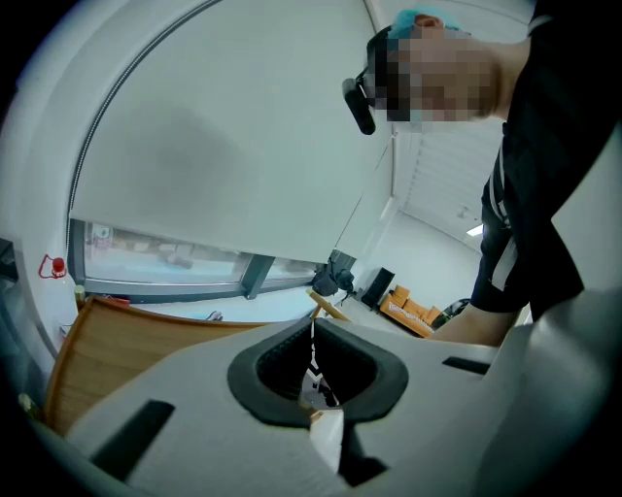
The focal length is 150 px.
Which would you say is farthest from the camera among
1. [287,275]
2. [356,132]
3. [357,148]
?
[287,275]

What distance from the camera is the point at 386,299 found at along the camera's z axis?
10.402 feet

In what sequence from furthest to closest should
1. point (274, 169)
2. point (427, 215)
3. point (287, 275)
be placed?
1. point (427, 215)
2. point (287, 275)
3. point (274, 169)

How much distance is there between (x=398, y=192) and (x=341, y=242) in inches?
91.38

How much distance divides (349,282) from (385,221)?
1740mm

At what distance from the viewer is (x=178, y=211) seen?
1.195 ft

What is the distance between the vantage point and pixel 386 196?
2624 mm

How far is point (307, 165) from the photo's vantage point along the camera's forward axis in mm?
720

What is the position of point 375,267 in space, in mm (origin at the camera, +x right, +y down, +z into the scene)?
(1692, 574, 3550)

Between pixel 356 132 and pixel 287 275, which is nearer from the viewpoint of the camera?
pixel 356 132

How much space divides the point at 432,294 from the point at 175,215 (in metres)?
4.485

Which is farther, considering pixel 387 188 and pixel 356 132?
pixel 387 188

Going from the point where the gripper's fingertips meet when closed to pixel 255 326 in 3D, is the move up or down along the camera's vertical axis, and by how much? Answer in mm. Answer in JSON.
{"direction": "down", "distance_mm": 195}

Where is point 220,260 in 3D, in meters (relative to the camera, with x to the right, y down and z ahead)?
(-0.636, 0.111, 0.946)

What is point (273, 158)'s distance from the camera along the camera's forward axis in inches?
21.70

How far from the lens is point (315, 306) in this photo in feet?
4.393

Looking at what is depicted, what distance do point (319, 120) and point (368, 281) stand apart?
3.635m

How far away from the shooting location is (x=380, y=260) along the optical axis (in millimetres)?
3538

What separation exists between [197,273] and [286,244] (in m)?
0.582

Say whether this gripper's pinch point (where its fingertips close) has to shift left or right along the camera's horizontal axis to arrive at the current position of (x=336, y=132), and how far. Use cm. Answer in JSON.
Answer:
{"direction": "right", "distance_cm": 15.7}

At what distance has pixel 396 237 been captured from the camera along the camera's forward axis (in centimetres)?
349.9

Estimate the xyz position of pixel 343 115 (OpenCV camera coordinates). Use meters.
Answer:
(0.208, -0.800, 0.711)

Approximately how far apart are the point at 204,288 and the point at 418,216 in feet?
14.514

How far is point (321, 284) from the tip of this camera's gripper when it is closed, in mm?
1520

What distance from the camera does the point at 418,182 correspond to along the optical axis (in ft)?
8.104

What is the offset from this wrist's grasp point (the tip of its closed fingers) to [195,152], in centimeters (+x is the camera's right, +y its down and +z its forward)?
(-34.8, -33.0, 21.9)

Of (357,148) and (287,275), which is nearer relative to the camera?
(357,148)
